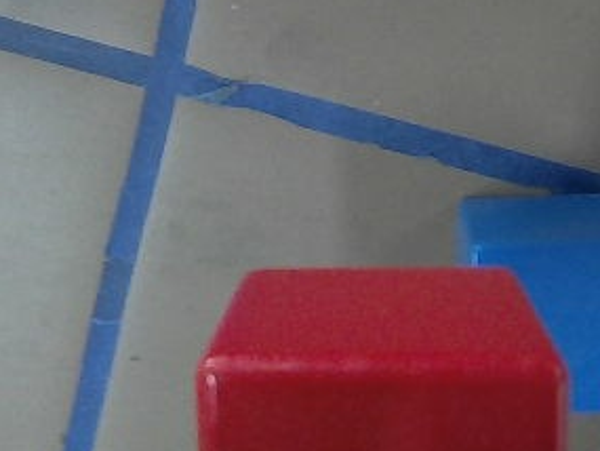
Prompt: Find which of the spot at pixel 502,262 and the spot at pixel 93,426 lies farther from the camera.
Response: spot at pixel 93,426

Prompt: Find which of the spot at pixel 87,435 and the spot at pixel 594,36 lies farther from the camera.
Response: spot at pixel 87,435

Prompt: Find which of the spot at pixel 325,279 and the spot at pixel 26,380 lies farther from the camera.
Response: spot at pixel 26,380

Prompt: What's the distance to the spot at pixel 146,321 from the camera position, in cm? Number only.
Response: 32.4

